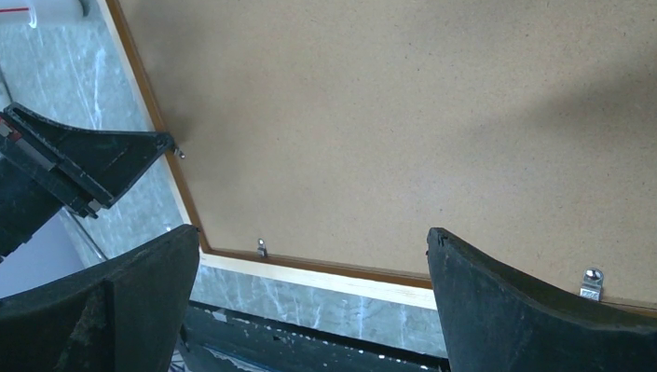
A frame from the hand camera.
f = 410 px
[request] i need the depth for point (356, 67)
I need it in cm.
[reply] 23.6 cm
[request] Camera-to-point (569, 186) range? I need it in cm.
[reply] 18.9 cm
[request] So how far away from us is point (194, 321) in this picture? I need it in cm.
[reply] 54.0 cm
